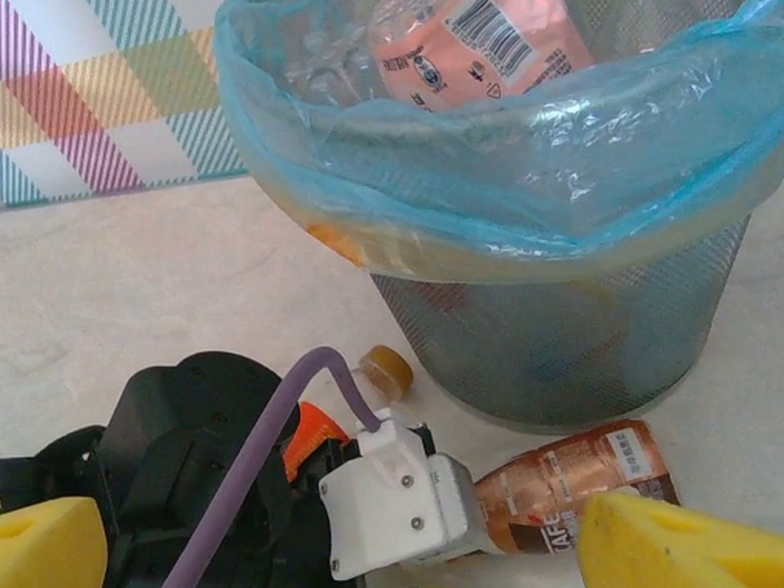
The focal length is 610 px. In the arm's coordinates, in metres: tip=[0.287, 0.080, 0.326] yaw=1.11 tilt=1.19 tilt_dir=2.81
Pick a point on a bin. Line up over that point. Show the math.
Bin: at (569, 313)
Going straight down, the gripper lands: below the image
Error right in the image ≈ 0.065 m
Error up in the image ≈ 0.146 m
Image right, in the arm's axes = (cos(yaw), sin(yaw)) = (cos(1.11), sin(1.11)) = (0.445, 0.896)
Image up, in the arm's axes = (-sin(yaw), cos(yaw)) = (-0.896, 0.445)
Move = error right × image right + error up × image up = 0.065 × (0.445, 0.896) + 0.146 × (-0.896, 0.445) = (-0.102, 0.123) m
New position = tip + move = (0.287, 0.080) + (-0.102, 0.123) = (0.185, 0.203) m
Distance to move = √((-0.102)² + 0.123²) = 0.160 m
Lined up before the move (within 0.02 m)? 0.160 ≥ 0.02, so no
